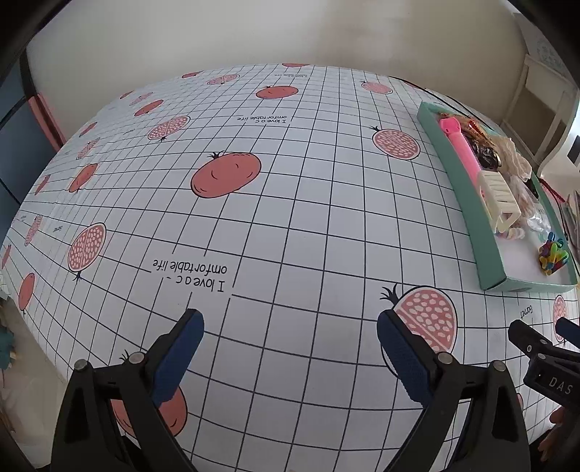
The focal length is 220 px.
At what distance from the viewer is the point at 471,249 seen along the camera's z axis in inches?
6.66

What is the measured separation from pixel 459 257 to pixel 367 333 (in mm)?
121

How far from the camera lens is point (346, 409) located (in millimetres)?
113

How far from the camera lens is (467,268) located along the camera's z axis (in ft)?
0.52

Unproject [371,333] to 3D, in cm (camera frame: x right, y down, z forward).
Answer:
(5.8, 6.1, 14.0)

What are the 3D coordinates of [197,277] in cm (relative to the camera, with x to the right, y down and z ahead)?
(-6.9, 2.4, 15.9)

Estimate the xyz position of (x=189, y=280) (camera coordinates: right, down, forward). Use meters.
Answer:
(-0.076, 0.026, 0.158)

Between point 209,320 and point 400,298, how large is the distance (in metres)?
0.14

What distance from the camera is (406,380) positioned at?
0.232 ft

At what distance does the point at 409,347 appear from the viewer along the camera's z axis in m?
0.07

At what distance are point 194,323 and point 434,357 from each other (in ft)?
0.34

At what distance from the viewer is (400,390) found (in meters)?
0.12

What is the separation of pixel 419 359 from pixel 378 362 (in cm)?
7.5

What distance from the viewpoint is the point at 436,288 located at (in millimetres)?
152

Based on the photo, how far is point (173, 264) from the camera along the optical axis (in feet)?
0.54

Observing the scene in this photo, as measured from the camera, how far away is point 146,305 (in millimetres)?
145
